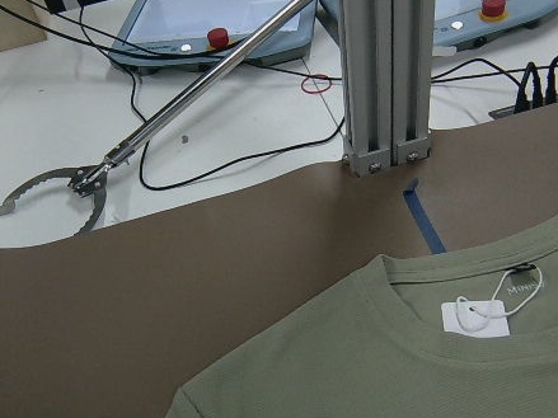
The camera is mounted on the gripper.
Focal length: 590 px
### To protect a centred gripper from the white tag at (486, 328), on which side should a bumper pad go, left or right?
Right

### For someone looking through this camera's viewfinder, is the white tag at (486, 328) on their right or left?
Right

